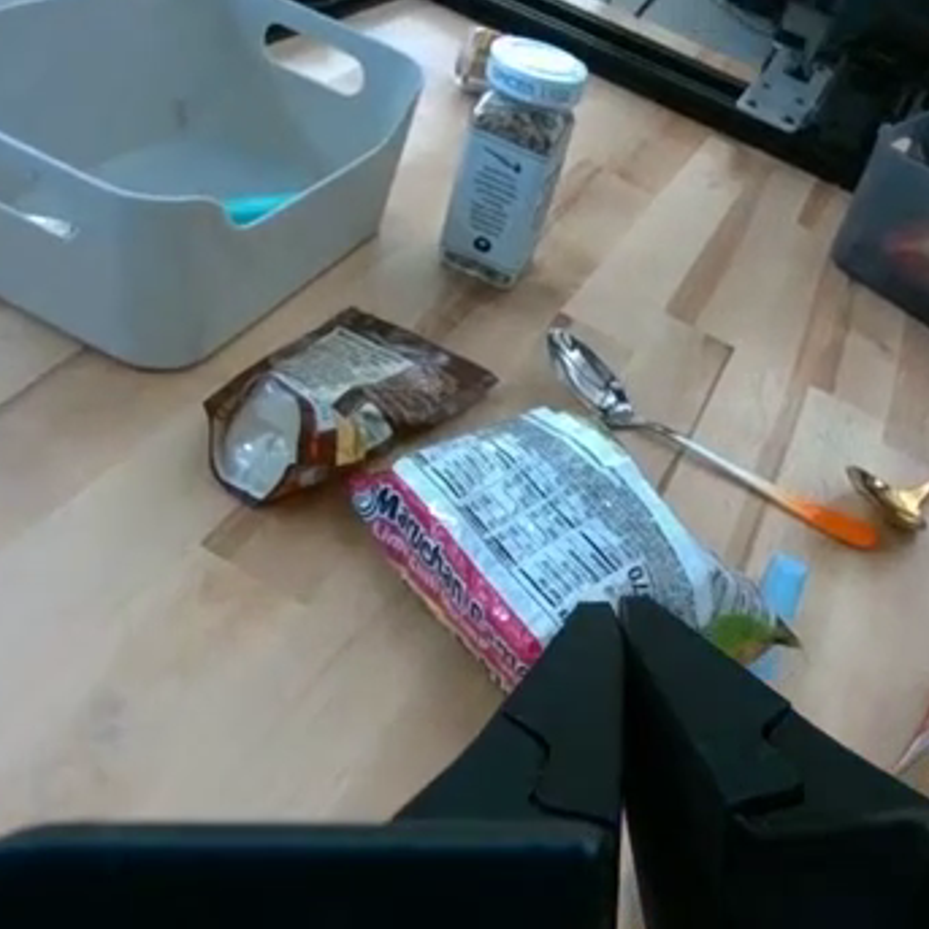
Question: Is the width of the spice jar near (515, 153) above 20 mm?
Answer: yep

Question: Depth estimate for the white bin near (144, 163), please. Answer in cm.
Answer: approx. 43.8 cm

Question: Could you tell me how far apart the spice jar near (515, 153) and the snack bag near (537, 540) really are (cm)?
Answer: approx. 21.3 cm

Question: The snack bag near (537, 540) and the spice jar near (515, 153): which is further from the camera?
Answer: the spice jar

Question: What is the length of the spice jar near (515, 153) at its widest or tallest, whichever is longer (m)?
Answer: approx. 0.110 m

